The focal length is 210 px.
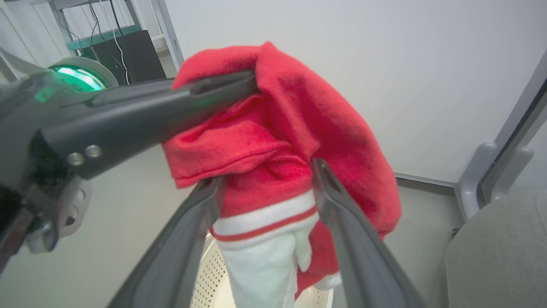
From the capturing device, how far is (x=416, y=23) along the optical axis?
17.24 inches

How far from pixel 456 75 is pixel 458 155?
0.24 m

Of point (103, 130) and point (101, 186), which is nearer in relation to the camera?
point (103, 130)

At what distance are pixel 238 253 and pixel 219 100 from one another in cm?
6.9

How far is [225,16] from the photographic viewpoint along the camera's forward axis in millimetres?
595

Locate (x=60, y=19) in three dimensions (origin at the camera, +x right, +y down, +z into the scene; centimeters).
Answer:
(-122.6, -77.2, 112.6)

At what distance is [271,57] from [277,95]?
14 mm

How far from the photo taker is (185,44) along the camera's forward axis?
0.71m

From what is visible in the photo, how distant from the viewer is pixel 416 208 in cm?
66.5

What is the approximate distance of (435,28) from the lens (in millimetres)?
429

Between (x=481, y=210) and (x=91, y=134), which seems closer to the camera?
(x=91, y=134)

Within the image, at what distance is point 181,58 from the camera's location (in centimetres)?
75.3

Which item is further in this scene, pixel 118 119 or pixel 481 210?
pixel 481 210

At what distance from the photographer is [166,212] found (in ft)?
2.52

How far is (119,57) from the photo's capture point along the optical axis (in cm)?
149.0

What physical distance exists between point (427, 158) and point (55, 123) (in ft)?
2.53

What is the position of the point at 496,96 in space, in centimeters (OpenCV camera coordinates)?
(52.0, -13.0, 45.3)

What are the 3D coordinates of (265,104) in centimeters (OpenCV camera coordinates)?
(-0.3, -2.0, 8.6)

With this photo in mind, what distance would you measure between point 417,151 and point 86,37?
1.92m

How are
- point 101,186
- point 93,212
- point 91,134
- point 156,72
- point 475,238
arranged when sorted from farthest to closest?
1. point 156,72
2. point 101,186
3. point 93,212
4. point 475,238
5. point 91,134

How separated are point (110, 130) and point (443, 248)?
0.78 metres

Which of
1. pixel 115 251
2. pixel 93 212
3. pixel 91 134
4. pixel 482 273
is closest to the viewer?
pixel 91 134

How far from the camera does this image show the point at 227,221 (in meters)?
0.09
